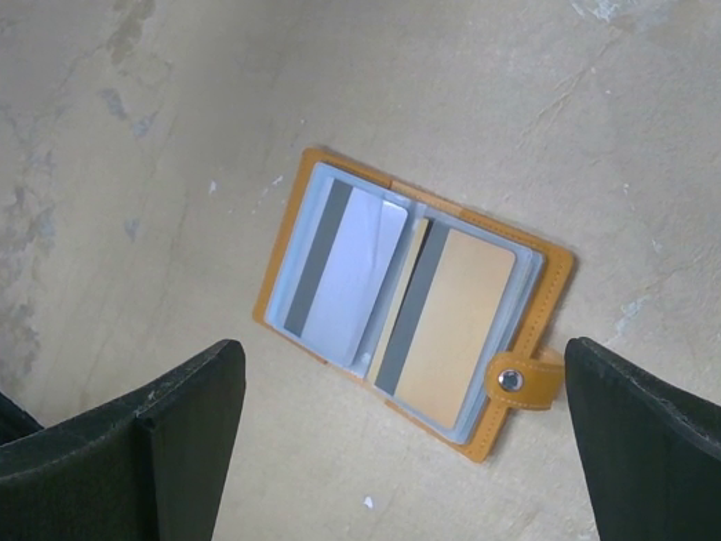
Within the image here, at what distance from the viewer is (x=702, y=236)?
0.222 meters

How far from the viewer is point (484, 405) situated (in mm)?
259

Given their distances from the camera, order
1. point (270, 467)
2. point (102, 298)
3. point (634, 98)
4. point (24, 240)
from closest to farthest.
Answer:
point (634, 98), point (270, 467), point (102, 298), point (24, 240)

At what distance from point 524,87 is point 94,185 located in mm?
331

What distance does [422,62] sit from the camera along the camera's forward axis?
0.300 meters

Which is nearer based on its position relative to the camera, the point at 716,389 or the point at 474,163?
the point at 716,389

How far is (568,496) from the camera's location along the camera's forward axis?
24.8cm

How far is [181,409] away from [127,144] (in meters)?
0.371

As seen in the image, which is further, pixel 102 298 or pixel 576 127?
pixel 102 298

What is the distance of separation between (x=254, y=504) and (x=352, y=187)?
0.642 feet

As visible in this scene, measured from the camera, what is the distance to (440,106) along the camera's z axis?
0.959ft

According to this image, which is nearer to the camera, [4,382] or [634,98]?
[634,98]

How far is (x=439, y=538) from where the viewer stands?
0.284m

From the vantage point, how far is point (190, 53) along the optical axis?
0.402m

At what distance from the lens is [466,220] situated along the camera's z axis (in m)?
0.277

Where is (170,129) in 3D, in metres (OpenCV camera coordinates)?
(-0.125, -0.093, 0.410)

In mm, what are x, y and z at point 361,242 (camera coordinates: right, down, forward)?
(1, -14, 303)

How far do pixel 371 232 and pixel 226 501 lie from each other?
0.195 metres

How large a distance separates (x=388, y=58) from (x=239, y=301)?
0.164 meters

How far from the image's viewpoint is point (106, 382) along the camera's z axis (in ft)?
1.455

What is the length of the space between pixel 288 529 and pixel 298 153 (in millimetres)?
213

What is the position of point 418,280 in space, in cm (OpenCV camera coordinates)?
(2.8, 0.5, 28.3)

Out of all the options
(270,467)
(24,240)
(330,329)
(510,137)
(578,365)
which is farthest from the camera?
(24,240)
